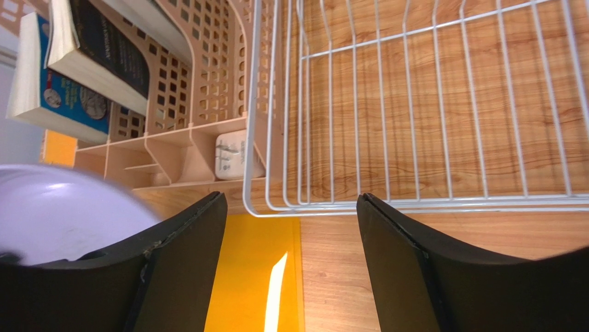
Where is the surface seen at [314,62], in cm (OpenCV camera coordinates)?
(3.2, -13.8, 40.1)

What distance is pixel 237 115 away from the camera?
1.441ft

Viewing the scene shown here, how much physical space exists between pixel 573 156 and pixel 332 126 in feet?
0.757

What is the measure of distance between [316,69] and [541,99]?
247 millimetres

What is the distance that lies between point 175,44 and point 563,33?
43.8 cm

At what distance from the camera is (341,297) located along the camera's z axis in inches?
13.30

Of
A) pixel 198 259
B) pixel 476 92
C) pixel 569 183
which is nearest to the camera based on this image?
pixel 198 259

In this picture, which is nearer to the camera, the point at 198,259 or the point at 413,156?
the point at 198,259

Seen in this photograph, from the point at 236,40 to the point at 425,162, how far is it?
0.332 meters

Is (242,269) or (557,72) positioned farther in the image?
(242,269)

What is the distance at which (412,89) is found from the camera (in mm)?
340

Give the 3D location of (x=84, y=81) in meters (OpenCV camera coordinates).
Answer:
(-0.234, -0.095, 0.334)

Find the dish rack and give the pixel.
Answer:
(421,205)

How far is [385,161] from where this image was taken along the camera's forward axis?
0.331 meters

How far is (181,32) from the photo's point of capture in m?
0.382

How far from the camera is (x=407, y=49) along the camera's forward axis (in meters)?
0.344

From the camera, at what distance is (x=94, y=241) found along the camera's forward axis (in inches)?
9.51

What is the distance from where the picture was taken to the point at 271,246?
1.256 ft
